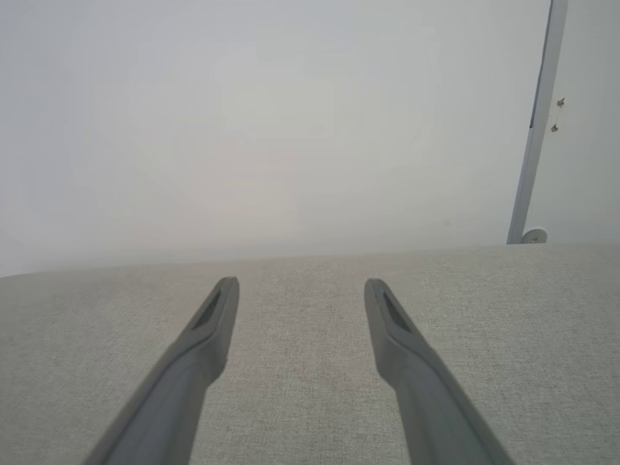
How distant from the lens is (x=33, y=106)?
18.14 inches

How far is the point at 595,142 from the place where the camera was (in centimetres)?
51.4

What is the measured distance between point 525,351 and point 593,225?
0.487 meters

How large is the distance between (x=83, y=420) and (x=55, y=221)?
1.518 ft

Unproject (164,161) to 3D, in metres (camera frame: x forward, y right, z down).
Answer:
(0.502, -0.231, -0.112)

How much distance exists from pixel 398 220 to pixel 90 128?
1.664 feet

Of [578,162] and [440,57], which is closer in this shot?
[440,57]

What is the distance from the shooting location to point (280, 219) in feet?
1.793

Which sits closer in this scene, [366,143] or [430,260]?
[430,260]

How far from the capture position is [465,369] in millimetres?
237

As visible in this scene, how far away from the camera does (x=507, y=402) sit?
0.213 meters

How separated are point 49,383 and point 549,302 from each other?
1.481 ft

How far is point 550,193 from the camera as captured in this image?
55.8cm

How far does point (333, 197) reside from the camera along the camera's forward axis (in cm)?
52.5

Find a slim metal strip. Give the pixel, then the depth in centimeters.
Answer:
(533,130), 50.6 centimeters

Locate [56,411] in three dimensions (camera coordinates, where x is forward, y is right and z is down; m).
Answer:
(0.246, -0.206, 0.145)

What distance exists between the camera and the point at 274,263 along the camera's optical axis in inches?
16.01

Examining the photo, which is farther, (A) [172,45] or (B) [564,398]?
(A) [172,45]
